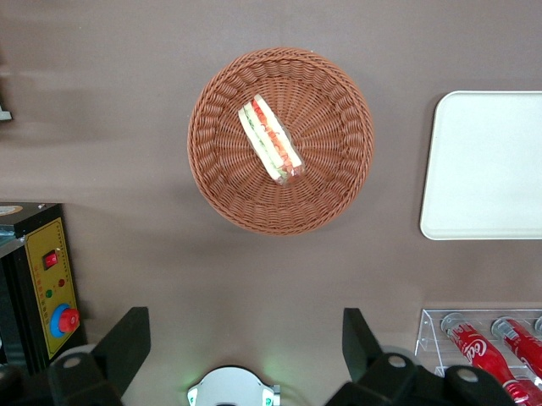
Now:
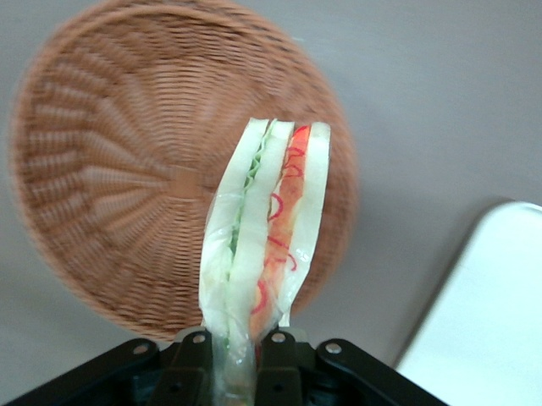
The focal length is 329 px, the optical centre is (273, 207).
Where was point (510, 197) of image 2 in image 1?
[445, 92]
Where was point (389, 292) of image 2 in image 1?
[402, 167]
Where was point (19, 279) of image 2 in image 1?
[192, 244]
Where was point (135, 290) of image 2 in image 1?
[268, 217]
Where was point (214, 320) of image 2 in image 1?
moved
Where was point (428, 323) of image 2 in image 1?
[429, 176]
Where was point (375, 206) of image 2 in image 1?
[379, 123]
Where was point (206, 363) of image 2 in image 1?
on the gripper
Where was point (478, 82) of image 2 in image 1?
[408, 40]
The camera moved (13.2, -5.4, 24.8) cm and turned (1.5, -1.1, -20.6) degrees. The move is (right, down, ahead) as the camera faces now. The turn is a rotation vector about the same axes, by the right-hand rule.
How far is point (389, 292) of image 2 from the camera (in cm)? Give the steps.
Match in image 1: (402, 167)
Lens distortion: small
Without the rotation = (402, 167) rotated by (-1.5, 1.1, 20.6) degrees = (413, 225)
Shift in y = 225 - 292 = -67 px
Pixels from centre = 225 - 207 = 18 px
Depth = (focal length × move down - pixels from centre × move ahead) / shift = (329 × (-5.4) - 18 × 24.8) / (-67) = (-1776.6 - 446.4) / (-67) = -2223 / (-67) = 33.2 cm
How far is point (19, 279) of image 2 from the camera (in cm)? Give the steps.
Match in image 1: (192, 244)
Lens distortion: small
Without the rotation = (192, 244) rotated by (-1.5, 1.1, 20.6) degrees = (189, 223)
Shift in x = 189 - 19 = 170 px
Pixels from centre = 189 - 273 = -84 px
Depth = (focal length × move right - pixels from centre × move ahead) / shift = (329 × 13.2 - (-84) × 24.8) / 170 = (4342.8 - (-2083.2)) / 170 = 6426 / 170 = 37.8 cm
